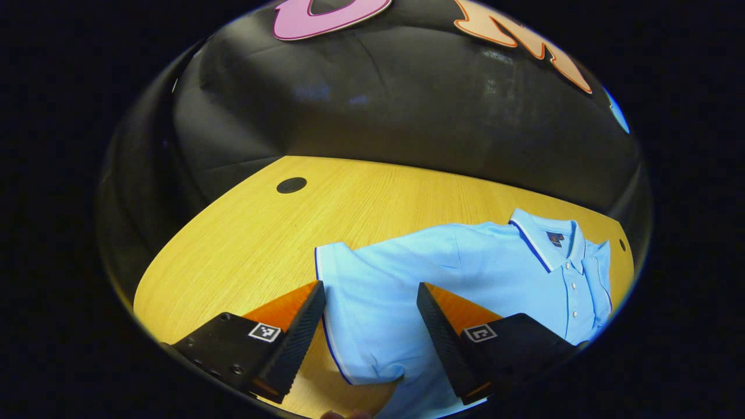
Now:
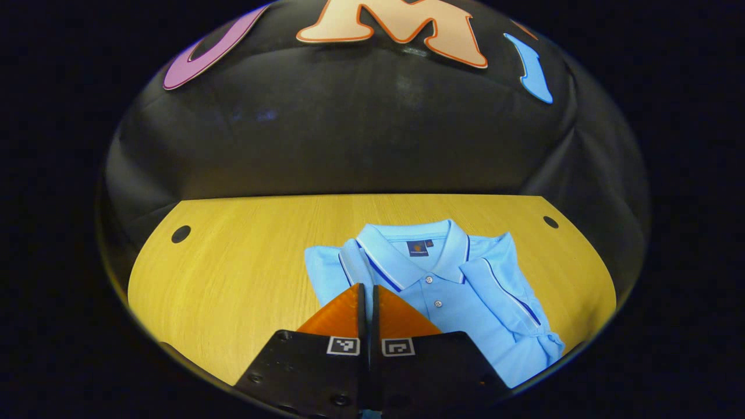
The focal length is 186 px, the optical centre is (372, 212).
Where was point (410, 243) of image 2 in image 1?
[548, 233]
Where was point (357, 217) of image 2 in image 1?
[500, 202]
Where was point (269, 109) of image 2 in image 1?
[430, 78]
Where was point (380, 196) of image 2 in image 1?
[511, 188]
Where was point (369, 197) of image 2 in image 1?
[503, 187]
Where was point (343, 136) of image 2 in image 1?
[495, 123]
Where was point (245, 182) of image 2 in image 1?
[381, 146]
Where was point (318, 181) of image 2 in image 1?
[461, 161]
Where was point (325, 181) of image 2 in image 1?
[467, 162]
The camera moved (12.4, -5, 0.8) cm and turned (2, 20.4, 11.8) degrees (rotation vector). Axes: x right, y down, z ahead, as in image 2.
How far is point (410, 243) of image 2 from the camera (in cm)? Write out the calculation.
Match in image 1: (548, 233)
Lens distortion: too large to triangulate
Estimated depth ~ 24.6 cm
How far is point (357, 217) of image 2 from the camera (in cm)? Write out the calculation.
Match in image 1: (500, 202)
Lens distortion: too large to triangulate
Estimated depth ~ 29.2 cm
